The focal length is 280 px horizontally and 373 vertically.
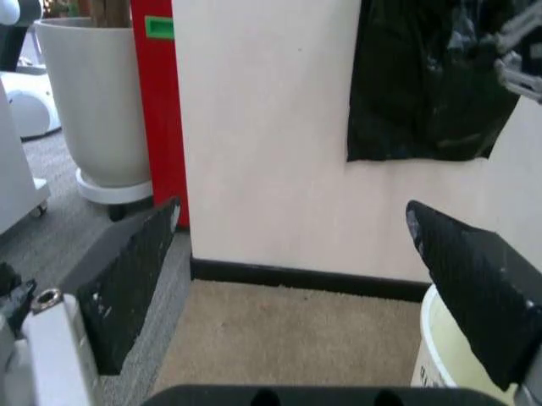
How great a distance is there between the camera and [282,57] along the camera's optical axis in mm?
584

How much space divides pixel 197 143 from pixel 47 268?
58.5cm

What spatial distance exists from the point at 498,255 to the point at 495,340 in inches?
0.75

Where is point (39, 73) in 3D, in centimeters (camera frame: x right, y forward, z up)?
(-136.2, 161.4, 58.7)

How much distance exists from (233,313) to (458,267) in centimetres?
68.9

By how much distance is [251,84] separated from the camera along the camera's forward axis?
60.9 centimetres

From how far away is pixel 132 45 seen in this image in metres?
0.796

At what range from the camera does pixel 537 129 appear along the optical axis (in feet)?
1.934

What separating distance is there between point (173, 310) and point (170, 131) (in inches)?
15.10

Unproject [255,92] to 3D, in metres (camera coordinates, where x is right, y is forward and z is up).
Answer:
(-0.030, 0.616, 0.189)

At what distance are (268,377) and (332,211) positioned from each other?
1.102 ft

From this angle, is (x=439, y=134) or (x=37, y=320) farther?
(x=439, y=134)

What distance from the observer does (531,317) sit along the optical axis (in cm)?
6.9

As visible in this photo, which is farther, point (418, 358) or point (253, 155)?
point (253, 155)

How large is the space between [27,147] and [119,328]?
1.869 m

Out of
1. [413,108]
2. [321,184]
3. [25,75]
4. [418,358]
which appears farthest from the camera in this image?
[25,75]

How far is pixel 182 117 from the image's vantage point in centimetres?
65.1

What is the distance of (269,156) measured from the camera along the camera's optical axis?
66.8 centimetres

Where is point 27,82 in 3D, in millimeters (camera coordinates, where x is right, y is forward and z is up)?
(-1316, 1484, 501)

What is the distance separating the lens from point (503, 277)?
7.7cm

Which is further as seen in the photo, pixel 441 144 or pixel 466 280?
pixel 441 144

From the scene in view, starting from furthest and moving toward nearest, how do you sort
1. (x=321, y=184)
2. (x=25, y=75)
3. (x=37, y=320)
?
(x=25, y=75), (x=321, y=184), (x=37, y=320)

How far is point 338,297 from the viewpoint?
0.780 metres
